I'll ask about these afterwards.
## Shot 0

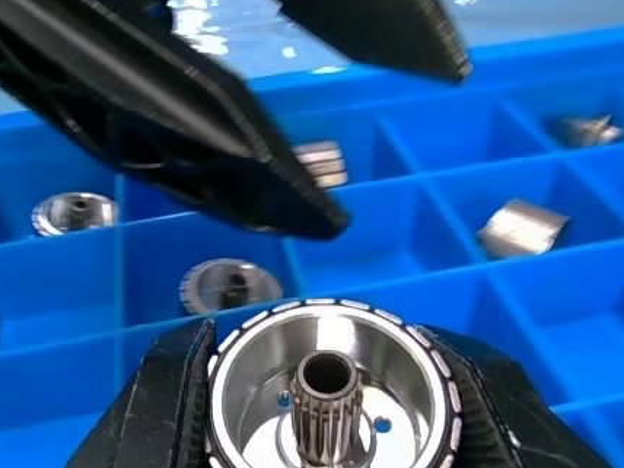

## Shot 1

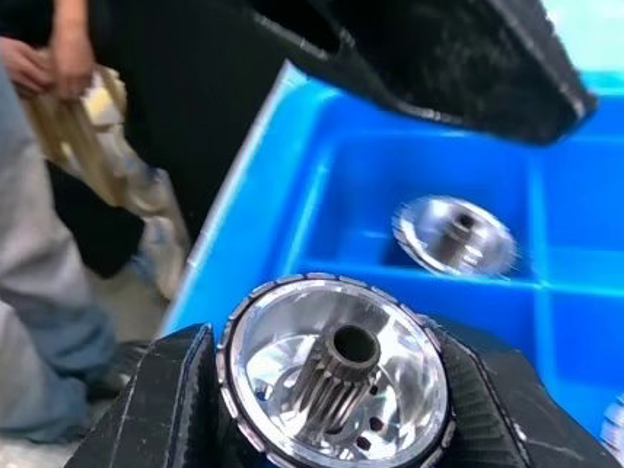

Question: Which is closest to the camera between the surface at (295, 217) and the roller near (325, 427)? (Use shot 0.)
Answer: The roller near (325, 427)

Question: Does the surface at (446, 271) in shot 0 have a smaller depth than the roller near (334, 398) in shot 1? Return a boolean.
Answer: False

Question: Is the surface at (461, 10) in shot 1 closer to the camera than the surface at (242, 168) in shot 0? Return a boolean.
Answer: True

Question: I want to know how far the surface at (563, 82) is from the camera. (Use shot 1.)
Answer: Roughly 7.2 centimetres

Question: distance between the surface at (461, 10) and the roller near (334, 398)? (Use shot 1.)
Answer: Roughly 4.9 centimetres

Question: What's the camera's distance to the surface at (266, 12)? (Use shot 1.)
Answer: Roughly 7.3 centimetres

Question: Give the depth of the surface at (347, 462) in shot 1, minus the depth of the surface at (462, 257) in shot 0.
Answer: -11.3 centimetres

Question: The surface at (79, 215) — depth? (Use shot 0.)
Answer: Roughly 19.9 centimetres

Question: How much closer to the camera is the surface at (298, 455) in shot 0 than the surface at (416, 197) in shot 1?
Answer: 9.7 centimetres

